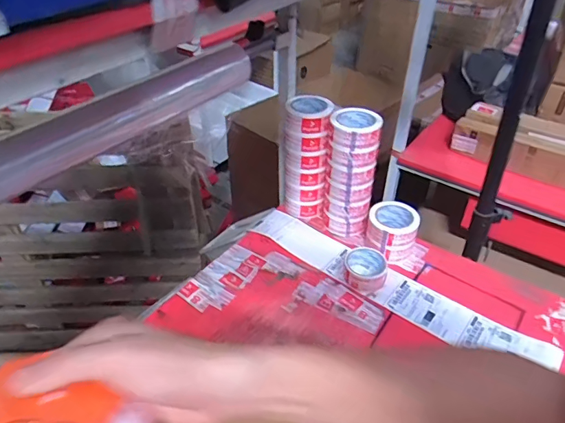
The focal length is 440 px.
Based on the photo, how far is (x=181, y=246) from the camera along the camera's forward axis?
1423 mm

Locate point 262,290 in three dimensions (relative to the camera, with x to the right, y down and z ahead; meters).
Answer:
(-0.041, 0.167, 0.921)

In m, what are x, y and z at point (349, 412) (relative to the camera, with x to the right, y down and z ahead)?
(0.044, 0.133, 0.291)

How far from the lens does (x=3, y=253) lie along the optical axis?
1.415 m

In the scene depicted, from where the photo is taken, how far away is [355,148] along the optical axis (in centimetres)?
90.4

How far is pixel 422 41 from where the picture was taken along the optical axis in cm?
122.7

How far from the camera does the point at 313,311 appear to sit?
88.4 centimetres

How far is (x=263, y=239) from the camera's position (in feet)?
3.386

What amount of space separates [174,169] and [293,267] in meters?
0.467

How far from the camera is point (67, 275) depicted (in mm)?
1481

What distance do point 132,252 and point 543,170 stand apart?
1265mm

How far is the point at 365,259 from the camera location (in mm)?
971

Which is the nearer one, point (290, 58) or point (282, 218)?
point (290, 58)

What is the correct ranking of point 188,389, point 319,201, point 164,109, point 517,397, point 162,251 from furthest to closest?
point 162,251
point 319,201
point 164,109
point 517,397
point 188,389

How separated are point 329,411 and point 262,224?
0.813 metres

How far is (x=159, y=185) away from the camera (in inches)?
50.06

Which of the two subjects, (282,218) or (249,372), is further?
(282,218)

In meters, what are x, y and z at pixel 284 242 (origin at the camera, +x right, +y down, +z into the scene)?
(0.004, 0.071, 1.023)

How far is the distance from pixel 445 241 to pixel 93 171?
4.067 ft

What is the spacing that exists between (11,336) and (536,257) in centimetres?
184.6

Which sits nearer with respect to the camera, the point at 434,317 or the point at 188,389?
the point at 188,389

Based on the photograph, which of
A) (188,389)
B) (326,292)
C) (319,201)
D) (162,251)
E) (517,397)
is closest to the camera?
(188,389)

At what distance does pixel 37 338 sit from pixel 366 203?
137.7 centimetres
